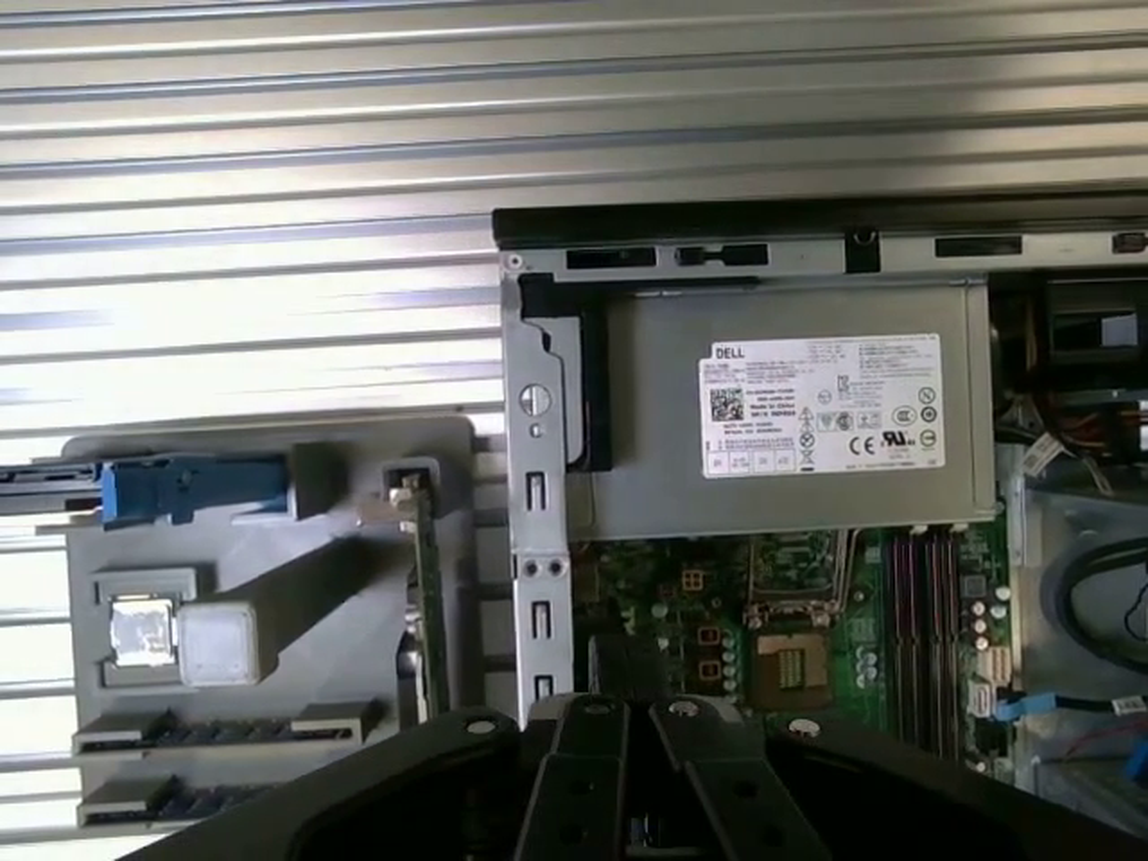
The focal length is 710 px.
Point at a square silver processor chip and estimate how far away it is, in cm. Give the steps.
Position in the image: (139, 632)
Endpoints: (142, 598), (142, 666)
Apparent span = 666 - 598 = 68 px
Actual span ~ 3.5 cm
Depth = focal length * actual span / apparent span = 710 * 3.5 / 68 = 36.5 cm
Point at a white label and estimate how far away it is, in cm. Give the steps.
Position in the image: (820, 404)
Endpoints: (703, 410), (943, 400)
Apparent span = sqrt((943 - 703)**2 + (410 - 400)**2) = 240 px
Actual span ~ 7.7 cm
Depth = focal length * actual span / apparent span = 710 * 7.7 / 240 = 22.8 cm
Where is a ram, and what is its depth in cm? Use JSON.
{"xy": [422, 594], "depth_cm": 29.7}
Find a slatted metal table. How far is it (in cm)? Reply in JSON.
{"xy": [250, 180], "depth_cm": 37.6}
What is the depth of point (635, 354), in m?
0.222
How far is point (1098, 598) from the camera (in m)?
0.381
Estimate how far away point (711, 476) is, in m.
0.223
